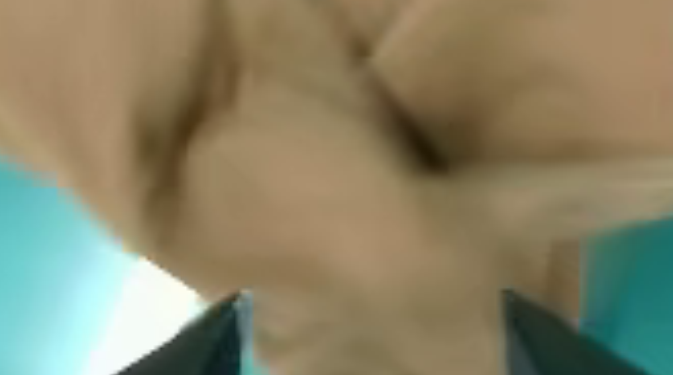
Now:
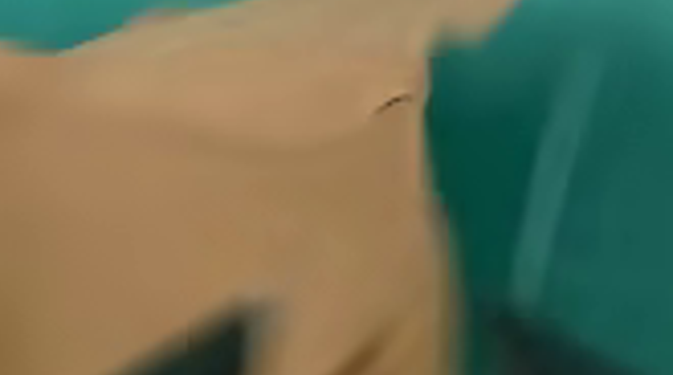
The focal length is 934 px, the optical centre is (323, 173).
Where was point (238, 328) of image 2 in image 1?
on the gripper
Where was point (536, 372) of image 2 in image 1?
on the gripper
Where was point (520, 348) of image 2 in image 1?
on the gripper
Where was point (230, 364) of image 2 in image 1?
on the gripper
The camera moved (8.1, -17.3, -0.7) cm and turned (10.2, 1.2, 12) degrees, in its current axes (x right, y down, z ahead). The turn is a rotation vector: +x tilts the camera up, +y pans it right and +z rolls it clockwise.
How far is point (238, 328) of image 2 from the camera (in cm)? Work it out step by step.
Same point in image 1: it moves with the camera, so can't triangulate
Depth ≈ 14.8 cm
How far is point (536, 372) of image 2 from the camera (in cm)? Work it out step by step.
Same point in image 1: it moves with the camera, so can't triangulate
Depth ≈ 13.6 cm
